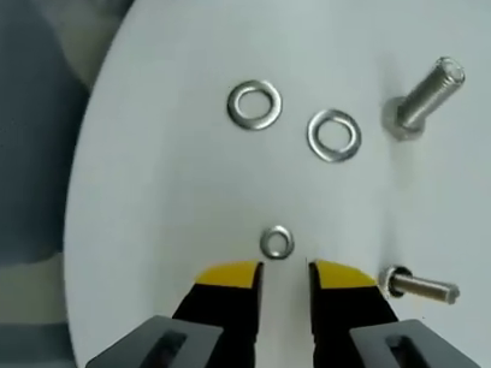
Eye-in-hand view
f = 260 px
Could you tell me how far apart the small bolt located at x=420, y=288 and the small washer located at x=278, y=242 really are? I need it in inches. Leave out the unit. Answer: 3.2
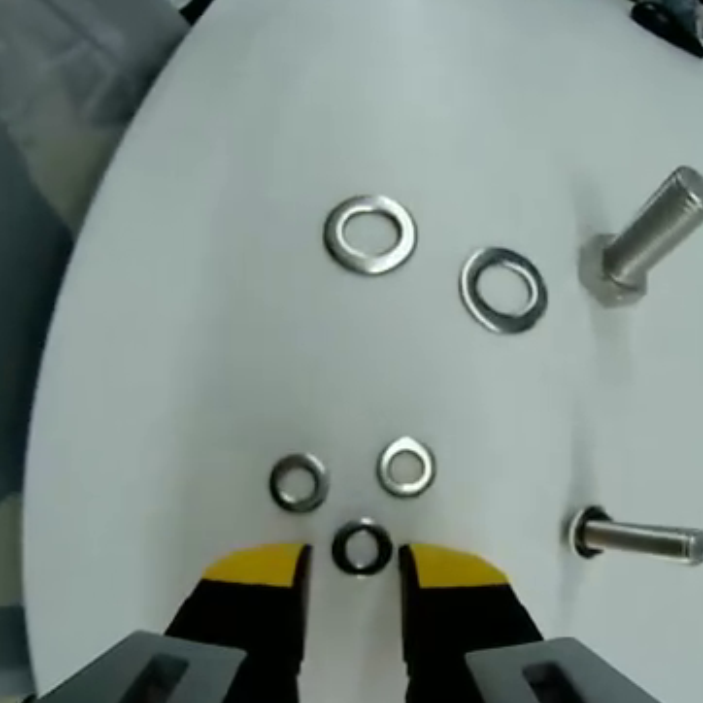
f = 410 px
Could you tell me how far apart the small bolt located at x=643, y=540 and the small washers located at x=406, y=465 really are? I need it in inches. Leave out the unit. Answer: 3.1
